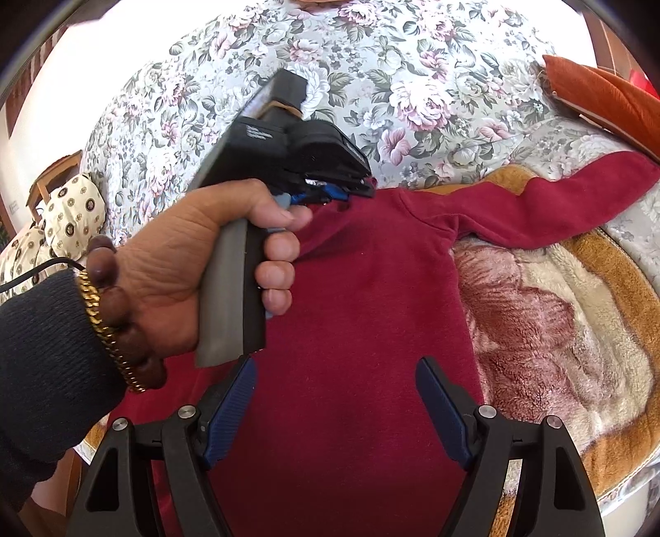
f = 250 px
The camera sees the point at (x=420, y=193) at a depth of 13.8 inches.
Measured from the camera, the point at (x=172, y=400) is 6.8 inches away.
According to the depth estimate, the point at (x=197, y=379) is 7.0 inches from the camera.
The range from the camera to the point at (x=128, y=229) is 20.6 inches.
